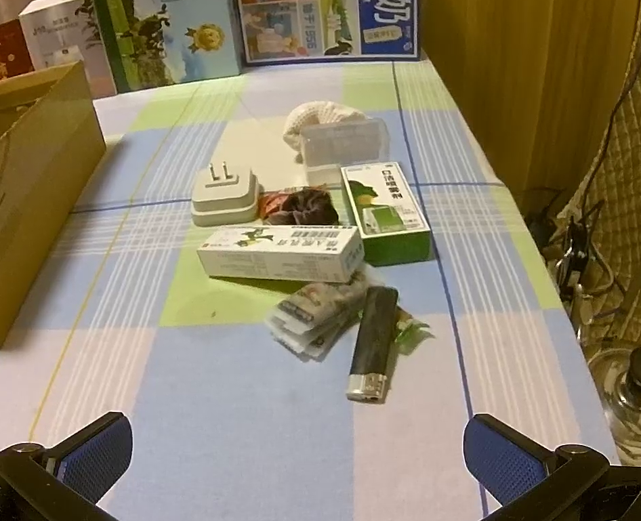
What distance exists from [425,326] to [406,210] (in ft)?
0.347

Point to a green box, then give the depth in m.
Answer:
[388, 221], 0.402 m

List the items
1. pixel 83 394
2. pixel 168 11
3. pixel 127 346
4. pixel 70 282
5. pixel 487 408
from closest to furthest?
pixel 487 408
pixel 83 394
pixel 127 346
pixel 70 282
pixel 168 11

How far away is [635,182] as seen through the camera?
773 mm

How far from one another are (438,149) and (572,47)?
54.0cm

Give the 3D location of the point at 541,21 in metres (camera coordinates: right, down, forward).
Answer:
(0.406, -0.444, 0.793)

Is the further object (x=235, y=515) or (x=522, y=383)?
(x=522, y=383)

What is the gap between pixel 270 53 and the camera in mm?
756

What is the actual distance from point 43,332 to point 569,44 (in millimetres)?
964

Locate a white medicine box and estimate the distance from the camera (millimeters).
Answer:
(280, 255), 365 millimeters

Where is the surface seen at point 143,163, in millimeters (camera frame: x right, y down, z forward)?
(-208, -117, 565)

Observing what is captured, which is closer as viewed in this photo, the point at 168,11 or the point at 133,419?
the point at 133,419

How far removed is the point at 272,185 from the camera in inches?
19.95

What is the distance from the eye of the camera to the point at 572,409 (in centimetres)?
29.0

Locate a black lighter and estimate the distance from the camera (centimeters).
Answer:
[371,346], 32.3 centimeters

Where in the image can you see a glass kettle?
(639,390)

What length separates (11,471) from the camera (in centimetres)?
6.9

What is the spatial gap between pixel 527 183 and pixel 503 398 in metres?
0.840

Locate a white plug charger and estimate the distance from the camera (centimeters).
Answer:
[225,197], 45.4 centimeters

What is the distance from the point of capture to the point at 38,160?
16.99 inches

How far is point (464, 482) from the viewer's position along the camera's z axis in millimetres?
262

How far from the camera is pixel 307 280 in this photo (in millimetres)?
367

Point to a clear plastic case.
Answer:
(341, 143)
